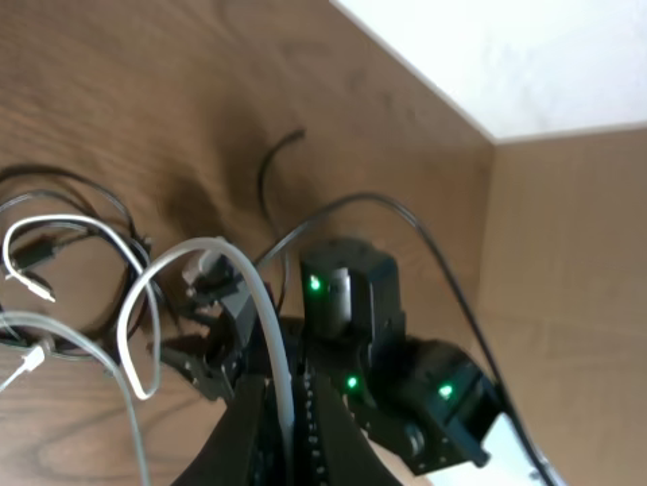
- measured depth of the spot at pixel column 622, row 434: 84.0 centimeters.
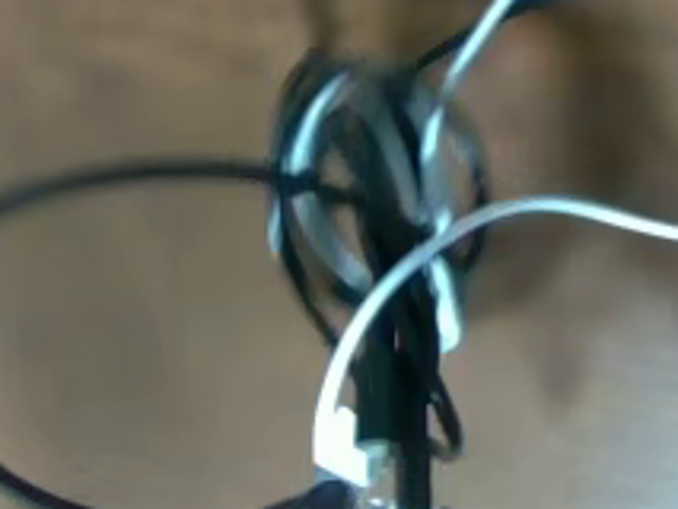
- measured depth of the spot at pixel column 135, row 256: 44.1 centimeters.
